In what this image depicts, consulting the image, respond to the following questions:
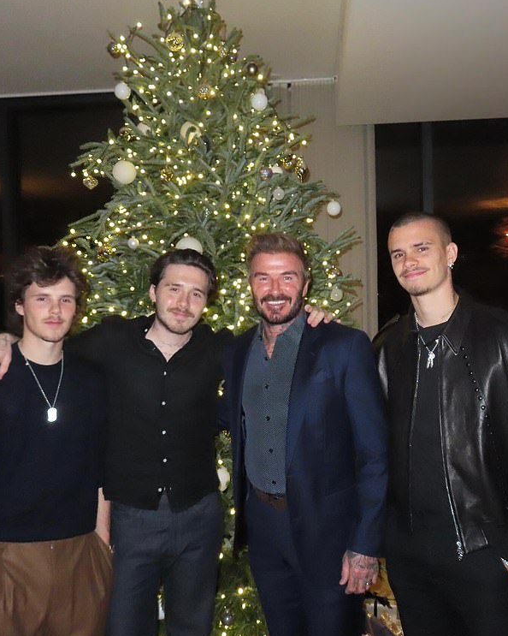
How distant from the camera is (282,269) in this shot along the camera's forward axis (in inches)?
90.2

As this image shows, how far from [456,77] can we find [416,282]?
2.99m

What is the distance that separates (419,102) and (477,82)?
1.59 feet

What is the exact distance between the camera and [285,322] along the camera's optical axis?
228 cm

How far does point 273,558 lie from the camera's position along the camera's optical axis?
2234 millimetres

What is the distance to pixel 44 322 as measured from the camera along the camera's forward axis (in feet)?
6.94

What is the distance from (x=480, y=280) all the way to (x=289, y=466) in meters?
4.42

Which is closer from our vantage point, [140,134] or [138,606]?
[138,606]

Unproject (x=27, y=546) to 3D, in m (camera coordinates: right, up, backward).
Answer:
(-0.68, -0.69, -1.99)

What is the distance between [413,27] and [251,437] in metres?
2.63

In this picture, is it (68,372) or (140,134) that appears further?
(140,134)

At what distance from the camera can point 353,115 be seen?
520 cm

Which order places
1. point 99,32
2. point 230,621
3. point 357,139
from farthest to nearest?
point 357,139 → point 99,32 → point 230,621

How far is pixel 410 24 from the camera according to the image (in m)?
3.67

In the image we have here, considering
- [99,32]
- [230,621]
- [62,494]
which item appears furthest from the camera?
[99,32]

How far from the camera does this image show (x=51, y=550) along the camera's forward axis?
6.61 feet

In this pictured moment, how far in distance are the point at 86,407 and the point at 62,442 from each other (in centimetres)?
15

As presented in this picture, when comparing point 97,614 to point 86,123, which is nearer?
point 97,614

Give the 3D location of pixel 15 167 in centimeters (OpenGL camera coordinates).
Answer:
(-218, 138, -607)

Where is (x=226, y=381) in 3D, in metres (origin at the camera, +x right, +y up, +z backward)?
(-0.10, -0.23, -2.44)

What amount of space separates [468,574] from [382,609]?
1.54 metres

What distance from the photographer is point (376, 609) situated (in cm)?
327

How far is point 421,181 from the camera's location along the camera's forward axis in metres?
5.97
